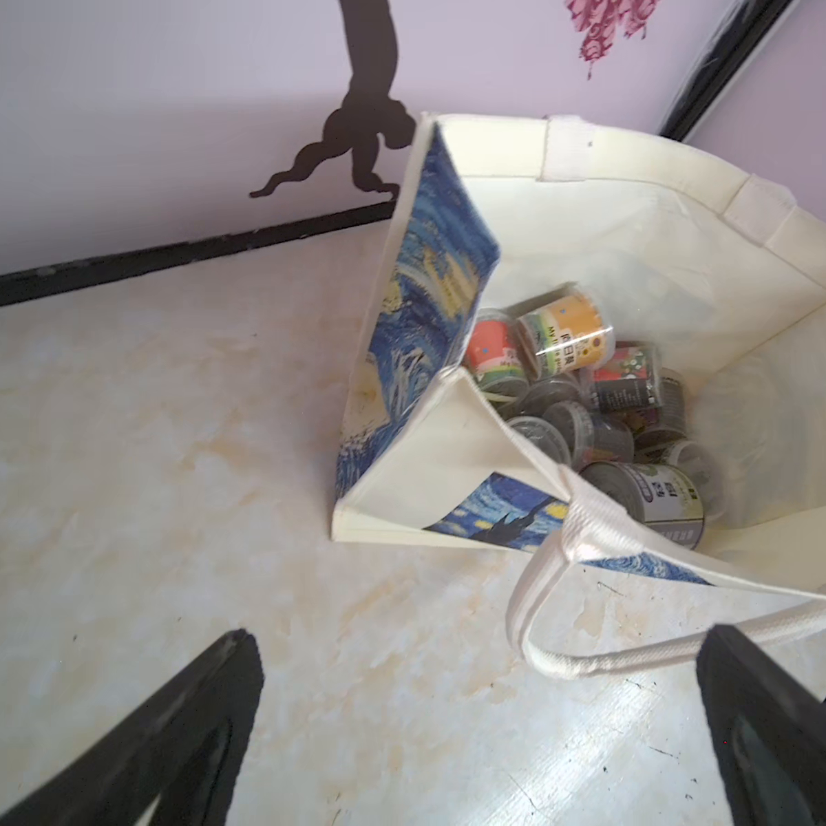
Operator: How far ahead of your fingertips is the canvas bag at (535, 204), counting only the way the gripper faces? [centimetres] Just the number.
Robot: 26.3
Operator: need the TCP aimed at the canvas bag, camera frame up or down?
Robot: up
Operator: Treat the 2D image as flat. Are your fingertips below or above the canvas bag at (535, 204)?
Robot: below
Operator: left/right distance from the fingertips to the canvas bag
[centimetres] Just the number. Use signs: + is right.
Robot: 4.2
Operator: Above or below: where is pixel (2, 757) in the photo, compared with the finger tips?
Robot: below
